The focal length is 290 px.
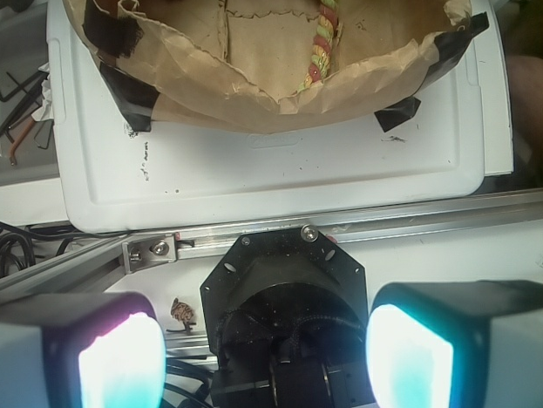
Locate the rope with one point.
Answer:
(321, 40)

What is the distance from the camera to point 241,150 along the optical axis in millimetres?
278

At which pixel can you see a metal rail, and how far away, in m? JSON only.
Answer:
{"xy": [408, 221], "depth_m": 0.295}

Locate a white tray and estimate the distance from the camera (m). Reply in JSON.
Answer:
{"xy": [277, 171], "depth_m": 0.282}

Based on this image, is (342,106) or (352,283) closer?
(342,106)

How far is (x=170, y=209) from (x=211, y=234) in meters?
0.047

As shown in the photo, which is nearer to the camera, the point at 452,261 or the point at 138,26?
the point at 138,26

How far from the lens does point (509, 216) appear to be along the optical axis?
309mm

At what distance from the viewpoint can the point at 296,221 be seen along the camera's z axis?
284 millimetres

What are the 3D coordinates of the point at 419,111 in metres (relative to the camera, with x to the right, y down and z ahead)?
(0.152, -0.095, 0.296)

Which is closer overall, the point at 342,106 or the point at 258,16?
the point at 342,106

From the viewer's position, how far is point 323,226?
28.6 centimetres

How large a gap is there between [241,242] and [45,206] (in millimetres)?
214

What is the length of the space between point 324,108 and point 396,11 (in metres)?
0.181

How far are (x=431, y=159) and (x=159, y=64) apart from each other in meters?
0.271

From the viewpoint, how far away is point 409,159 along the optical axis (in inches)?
11.59

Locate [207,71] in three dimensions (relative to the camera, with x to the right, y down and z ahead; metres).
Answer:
(-0.031, -0.065, 0.137)

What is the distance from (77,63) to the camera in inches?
10.28

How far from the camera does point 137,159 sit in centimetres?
27.3

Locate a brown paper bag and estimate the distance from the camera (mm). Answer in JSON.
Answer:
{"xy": [216, 88], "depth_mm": 141}

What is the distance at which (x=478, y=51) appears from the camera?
0.978 feet
